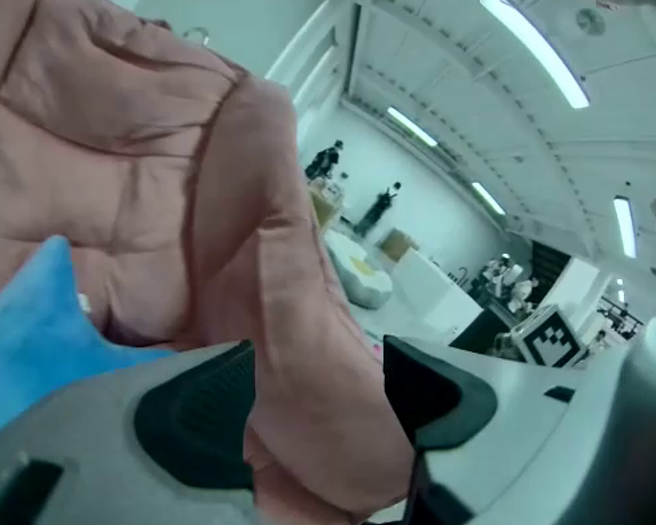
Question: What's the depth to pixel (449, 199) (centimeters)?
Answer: Roughly 462.4 centimeters.

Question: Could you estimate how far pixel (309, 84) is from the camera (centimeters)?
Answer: Roughly 221.2 centimeters.

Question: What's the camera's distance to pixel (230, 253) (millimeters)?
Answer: Roughly 279 millimeters.

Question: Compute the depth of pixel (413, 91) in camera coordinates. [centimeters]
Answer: Roughly 261.1 centimeters.

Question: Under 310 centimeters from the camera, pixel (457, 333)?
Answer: Yes.

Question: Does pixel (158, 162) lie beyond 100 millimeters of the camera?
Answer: Yes.

